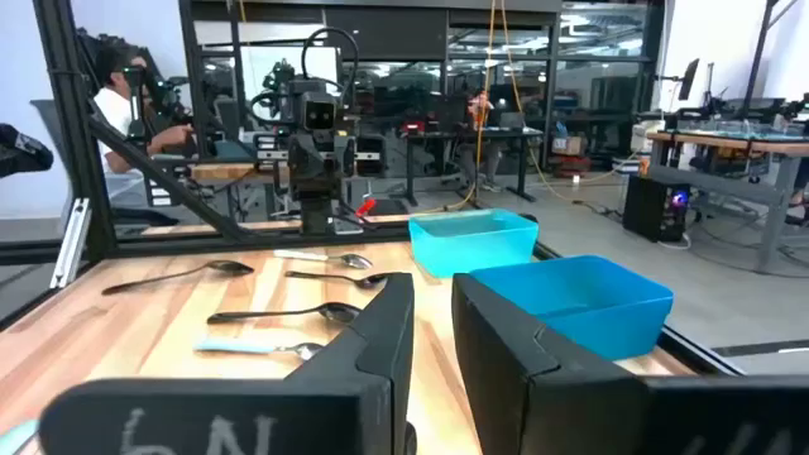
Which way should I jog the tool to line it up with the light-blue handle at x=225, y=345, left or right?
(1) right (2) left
(2) left
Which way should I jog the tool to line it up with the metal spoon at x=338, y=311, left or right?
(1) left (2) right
(1) left
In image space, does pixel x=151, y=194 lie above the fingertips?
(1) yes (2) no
(1) yes
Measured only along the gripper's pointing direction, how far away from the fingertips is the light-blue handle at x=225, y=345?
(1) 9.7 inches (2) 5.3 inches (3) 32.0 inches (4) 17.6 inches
(1) 9.7 inches
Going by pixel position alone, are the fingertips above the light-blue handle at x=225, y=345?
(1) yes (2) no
(1) yes
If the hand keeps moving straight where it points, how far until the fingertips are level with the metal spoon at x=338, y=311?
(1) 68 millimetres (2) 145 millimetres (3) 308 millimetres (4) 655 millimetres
(3) 308 millimetres
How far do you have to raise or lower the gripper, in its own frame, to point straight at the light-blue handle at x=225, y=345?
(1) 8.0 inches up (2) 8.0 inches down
(2) 8.0 inches down
